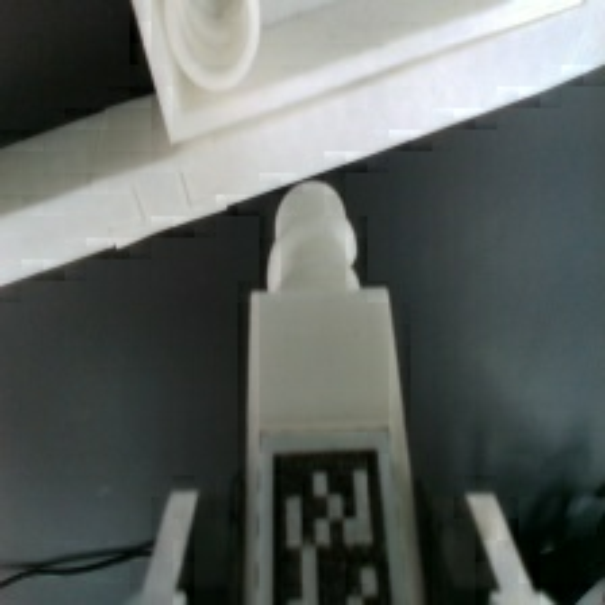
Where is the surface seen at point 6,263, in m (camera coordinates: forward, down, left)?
(0.187, -0.008, 0.132)

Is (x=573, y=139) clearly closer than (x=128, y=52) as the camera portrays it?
No

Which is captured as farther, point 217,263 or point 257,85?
point 217,263

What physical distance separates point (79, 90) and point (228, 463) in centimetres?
18.5

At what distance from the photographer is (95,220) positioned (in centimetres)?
18.6

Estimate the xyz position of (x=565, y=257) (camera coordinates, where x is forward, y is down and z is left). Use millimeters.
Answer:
(274, -14, -166)

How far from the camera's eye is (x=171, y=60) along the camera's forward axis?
0.160 metres

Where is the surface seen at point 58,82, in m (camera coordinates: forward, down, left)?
(0.185, -0.052, 0.108)

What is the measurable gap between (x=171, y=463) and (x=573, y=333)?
296mm

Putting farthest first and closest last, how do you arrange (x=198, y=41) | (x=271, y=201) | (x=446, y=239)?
(x=446, y=239)
(x=271, y=201)
(x=198, y=41)

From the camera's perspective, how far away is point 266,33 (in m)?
0.183

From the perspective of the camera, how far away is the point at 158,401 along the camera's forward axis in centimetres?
28.1

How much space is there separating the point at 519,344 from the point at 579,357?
5.7 cm

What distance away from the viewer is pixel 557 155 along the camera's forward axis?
0.237 m

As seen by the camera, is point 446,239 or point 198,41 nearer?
point 198,41

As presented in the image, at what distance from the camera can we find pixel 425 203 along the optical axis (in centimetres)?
23.8

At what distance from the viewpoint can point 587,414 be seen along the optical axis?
356mm

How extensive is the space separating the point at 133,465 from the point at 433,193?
0.230m

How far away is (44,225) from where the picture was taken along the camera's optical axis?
0.600ft

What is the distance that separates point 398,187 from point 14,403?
242 millimetres

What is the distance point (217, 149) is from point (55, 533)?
259 millimetres

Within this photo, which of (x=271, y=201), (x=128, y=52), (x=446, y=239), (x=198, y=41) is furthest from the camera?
(x=446, y=239)

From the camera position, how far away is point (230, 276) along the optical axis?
24.4cm
